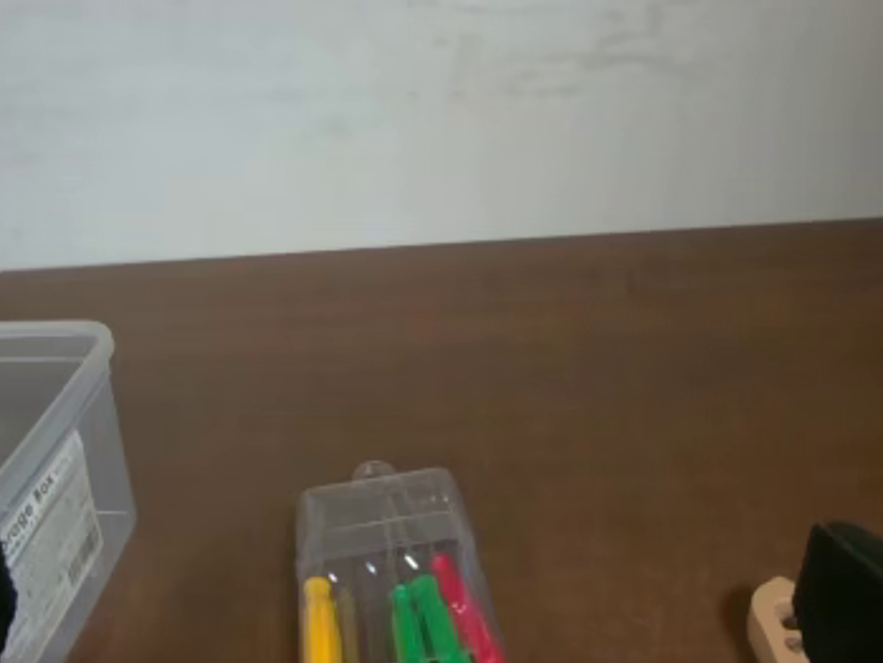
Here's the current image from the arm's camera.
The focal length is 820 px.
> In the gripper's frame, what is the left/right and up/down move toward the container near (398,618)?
0.2 cm left and 18.1 cm down
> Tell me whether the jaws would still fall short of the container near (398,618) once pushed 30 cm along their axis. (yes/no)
no
